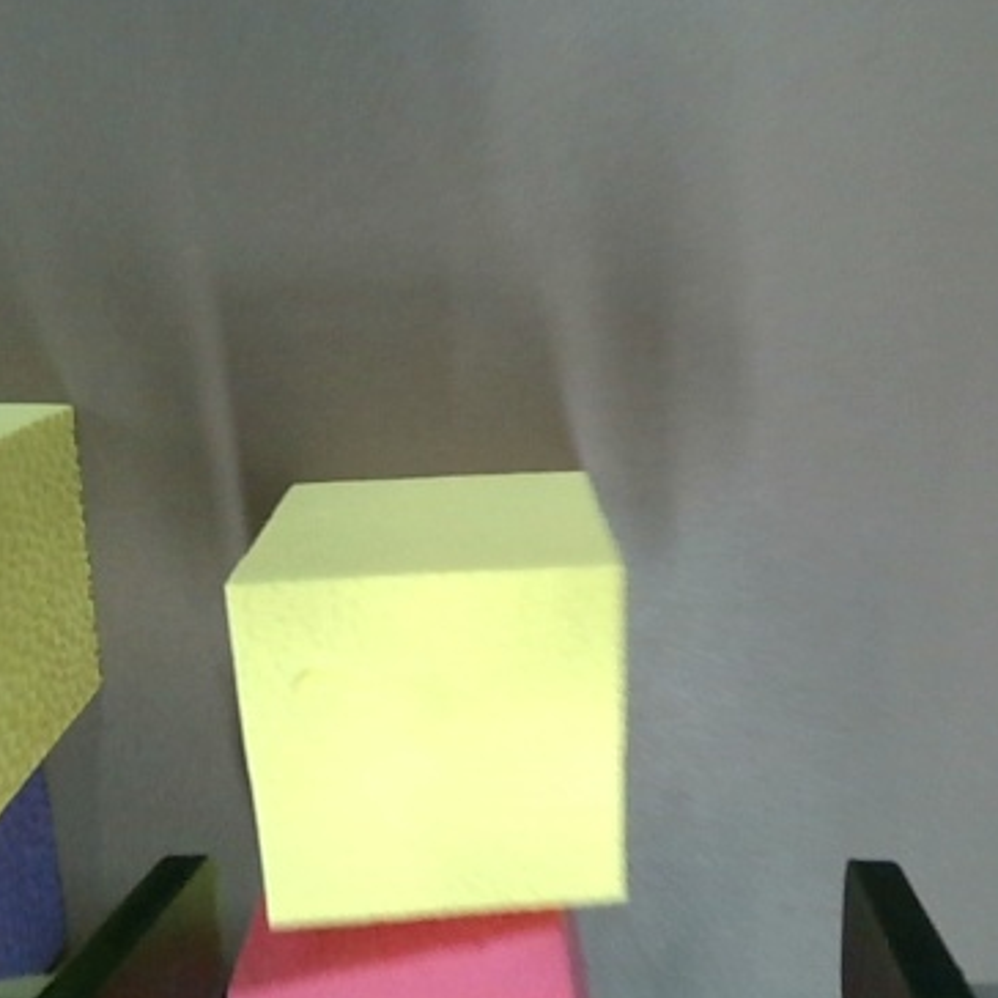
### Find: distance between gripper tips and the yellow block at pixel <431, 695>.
41 millimeters

